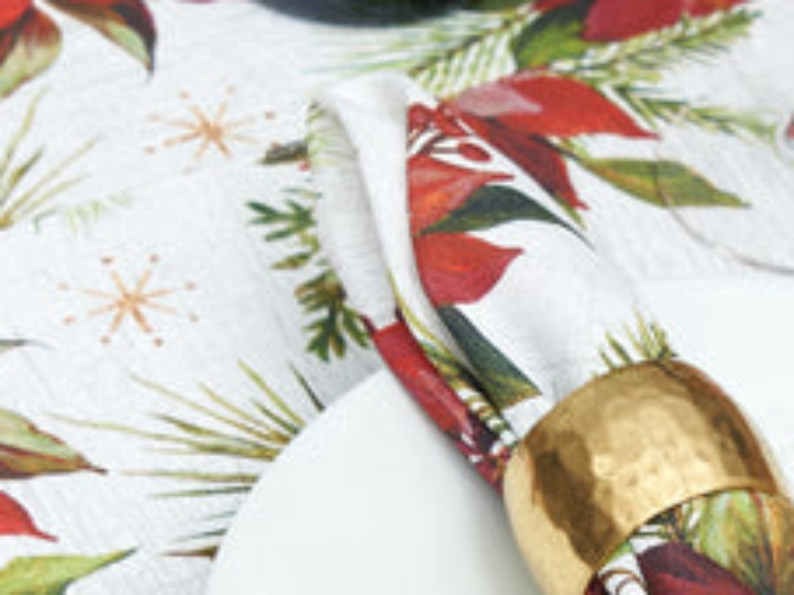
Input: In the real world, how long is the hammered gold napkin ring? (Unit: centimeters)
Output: 4.8 centimeters.
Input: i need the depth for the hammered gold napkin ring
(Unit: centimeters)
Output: 73.8 centimeters.
